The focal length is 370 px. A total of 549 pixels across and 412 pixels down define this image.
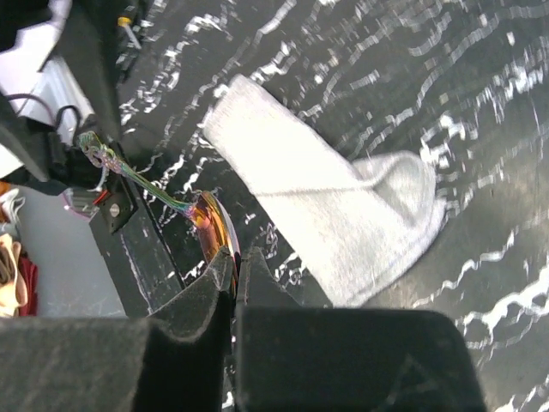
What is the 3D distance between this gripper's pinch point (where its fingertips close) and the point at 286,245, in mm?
244

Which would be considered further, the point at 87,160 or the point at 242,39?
the point at 87,160

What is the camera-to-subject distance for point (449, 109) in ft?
1.030

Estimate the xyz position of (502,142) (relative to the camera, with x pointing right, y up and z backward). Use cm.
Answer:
(17.5, 4.9, -29.2)

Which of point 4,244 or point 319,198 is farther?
point 4,244

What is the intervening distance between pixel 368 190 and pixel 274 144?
11.1 centimetres

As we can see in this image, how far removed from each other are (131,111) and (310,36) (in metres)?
0.296

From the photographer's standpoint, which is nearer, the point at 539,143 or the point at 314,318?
the point at 314,318

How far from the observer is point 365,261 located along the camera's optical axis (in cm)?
32.4

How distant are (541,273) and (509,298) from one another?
2.8 centimetres

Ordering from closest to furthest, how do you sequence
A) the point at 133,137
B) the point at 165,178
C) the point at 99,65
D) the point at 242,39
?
the point at 99,65
the point at 242,39
the point at 165,178
the point at 133,137

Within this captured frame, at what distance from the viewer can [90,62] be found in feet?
0.726

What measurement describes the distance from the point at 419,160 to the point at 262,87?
0.192 meters

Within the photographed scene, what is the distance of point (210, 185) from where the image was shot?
45.1 centimetres

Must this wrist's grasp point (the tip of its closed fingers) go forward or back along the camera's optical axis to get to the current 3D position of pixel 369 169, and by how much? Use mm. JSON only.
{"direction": "forward", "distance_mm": 182}

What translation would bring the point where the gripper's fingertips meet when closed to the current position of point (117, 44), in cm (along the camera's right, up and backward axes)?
(-8.0, 11.6, -6.9)

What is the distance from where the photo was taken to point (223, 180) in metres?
0.440

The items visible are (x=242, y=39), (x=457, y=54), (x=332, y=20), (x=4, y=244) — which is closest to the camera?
(x=457, y=54)

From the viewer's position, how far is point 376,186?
1.045 feet

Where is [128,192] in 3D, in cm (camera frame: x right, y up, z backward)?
(-21.5, 2.0, -53.6)

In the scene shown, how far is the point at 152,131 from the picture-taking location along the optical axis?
516 millimetres

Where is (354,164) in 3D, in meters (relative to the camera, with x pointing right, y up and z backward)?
(0.074, 0.039, -0.349)

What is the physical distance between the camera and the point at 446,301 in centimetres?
30.8

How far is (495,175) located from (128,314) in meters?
0.480

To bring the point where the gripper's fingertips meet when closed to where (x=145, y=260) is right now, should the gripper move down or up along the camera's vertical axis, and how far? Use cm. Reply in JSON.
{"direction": "down", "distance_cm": 5.7}

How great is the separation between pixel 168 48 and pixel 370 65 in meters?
0.294

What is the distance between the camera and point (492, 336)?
29.0 centimetres
